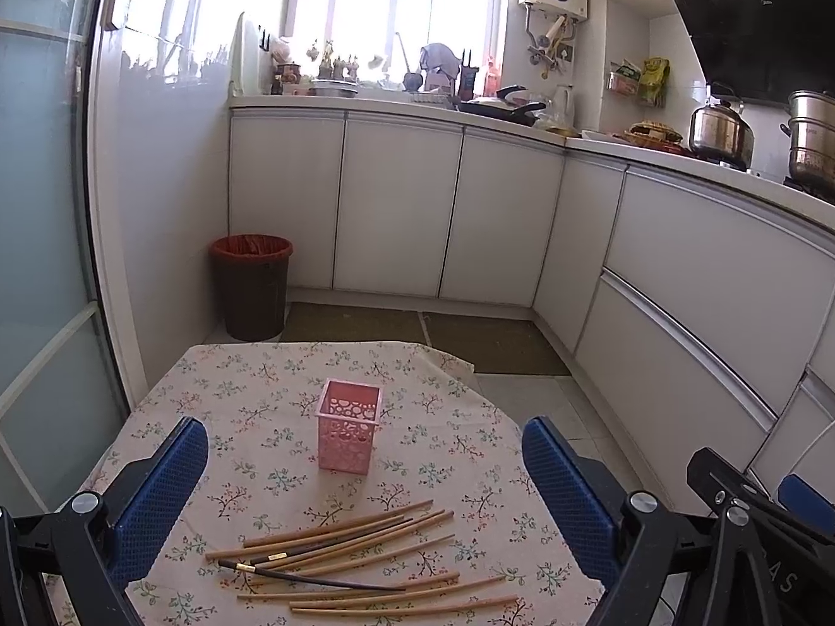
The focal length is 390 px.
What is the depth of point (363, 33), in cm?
155.0
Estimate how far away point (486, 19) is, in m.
1.479
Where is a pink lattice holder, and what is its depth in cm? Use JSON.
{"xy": [343, 421], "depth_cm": 44.0}
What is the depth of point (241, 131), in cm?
117.3
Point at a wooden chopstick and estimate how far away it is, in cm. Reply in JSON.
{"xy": [383, 515], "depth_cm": 42.2}
